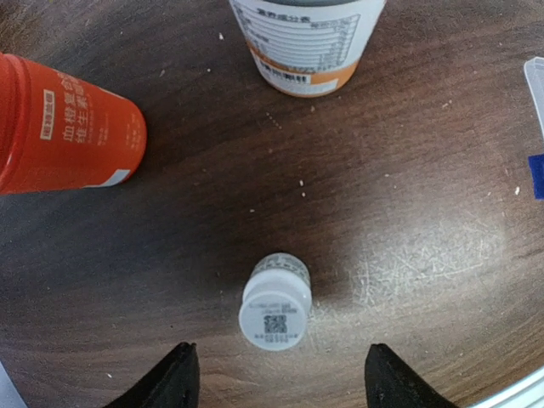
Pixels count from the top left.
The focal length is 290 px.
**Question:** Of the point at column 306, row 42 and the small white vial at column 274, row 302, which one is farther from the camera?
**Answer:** the small white vial

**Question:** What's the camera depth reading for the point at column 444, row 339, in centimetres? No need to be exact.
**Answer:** approx. 15 cm

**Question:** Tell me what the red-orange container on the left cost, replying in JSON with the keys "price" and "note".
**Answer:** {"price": null, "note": "The photo doesn't show what it cost, so I can't tell."}

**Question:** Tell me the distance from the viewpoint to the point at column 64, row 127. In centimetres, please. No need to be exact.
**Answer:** approx. 8 cm

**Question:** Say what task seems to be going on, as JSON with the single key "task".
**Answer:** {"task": "The gripper seems to be moving in to pick up the small white bottle from the wooden surface."}

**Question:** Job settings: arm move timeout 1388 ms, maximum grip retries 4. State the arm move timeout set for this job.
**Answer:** 1388 ms

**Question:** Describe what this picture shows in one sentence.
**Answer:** A small white bottle with a code on its cap lies on a dark wooden surface in front of two dark gripper fingers, with a red-orange container and a white and orange container nearby.

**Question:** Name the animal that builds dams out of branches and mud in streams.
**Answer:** The beaver

